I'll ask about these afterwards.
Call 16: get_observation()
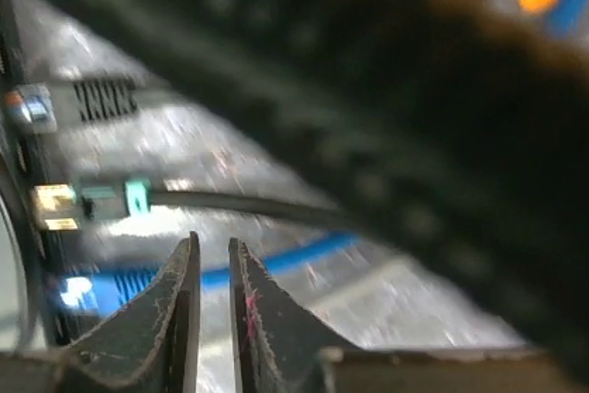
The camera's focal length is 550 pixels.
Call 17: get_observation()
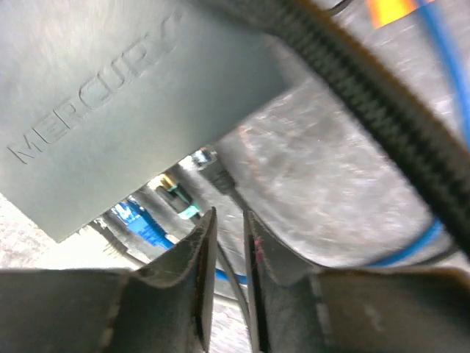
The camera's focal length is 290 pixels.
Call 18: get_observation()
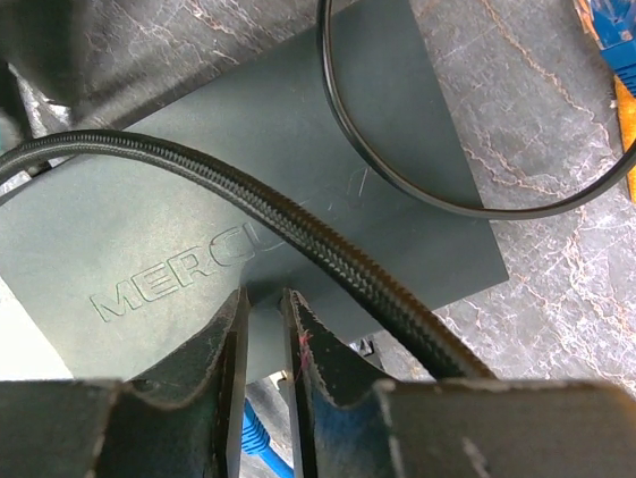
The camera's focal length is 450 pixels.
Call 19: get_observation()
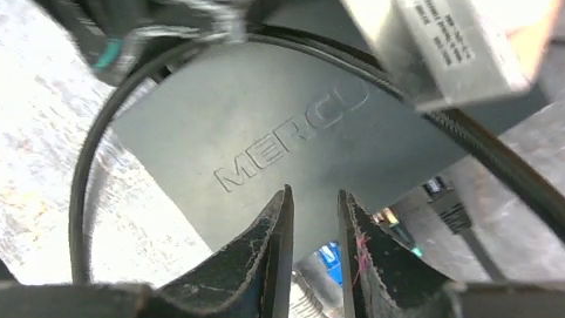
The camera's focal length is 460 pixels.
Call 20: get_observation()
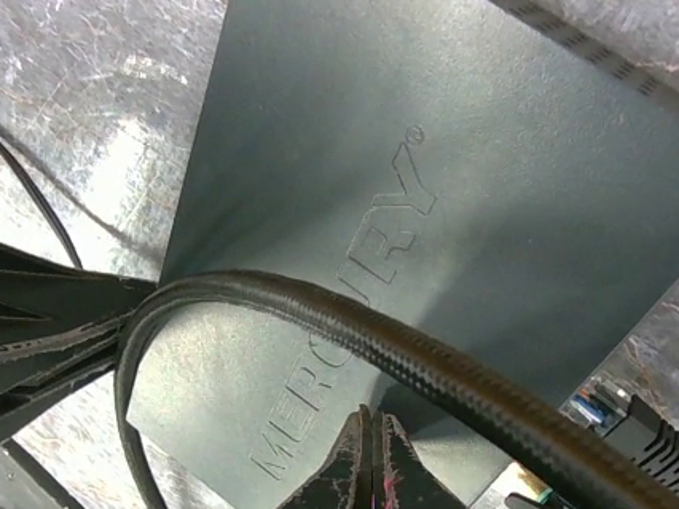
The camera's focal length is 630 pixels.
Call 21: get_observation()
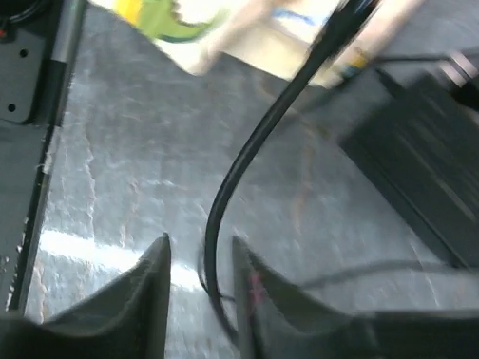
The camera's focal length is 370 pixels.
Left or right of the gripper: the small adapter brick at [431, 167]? right
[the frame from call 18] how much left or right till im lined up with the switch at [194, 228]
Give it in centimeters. 2.3 cm left
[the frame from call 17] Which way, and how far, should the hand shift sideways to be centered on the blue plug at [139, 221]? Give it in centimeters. 5.5 cm left
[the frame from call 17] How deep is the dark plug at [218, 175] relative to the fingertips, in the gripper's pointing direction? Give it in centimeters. 2.7 cm
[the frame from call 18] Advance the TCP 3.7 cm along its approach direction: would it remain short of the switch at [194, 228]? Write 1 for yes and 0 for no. 0
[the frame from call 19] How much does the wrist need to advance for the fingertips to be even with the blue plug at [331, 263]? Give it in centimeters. 1.8 cm
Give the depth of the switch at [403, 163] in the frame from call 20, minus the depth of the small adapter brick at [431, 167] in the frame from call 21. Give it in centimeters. -9.4 cm
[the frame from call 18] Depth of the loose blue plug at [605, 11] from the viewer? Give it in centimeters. 14.1 cm
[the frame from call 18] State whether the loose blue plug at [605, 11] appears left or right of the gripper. right
